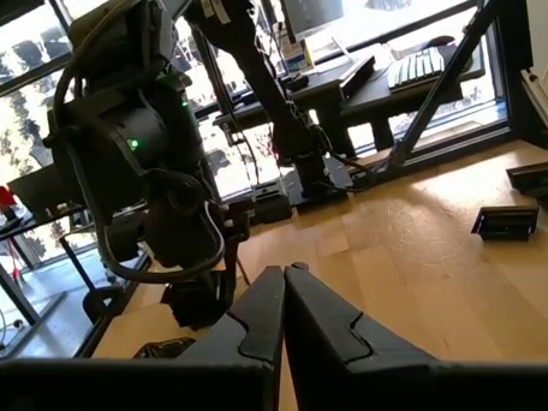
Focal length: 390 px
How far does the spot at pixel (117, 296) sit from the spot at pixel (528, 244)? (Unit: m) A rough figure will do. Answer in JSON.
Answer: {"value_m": 0.59}
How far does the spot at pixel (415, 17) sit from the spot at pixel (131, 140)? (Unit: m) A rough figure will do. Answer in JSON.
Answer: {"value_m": 3.09}
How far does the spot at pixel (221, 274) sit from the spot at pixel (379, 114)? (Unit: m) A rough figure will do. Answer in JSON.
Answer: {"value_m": 0.73}
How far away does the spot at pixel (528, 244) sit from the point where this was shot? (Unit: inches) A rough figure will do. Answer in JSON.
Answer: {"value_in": 17}
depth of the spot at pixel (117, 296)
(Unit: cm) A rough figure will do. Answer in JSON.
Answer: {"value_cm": 64}
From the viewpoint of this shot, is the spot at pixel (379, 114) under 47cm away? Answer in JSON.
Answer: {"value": false}
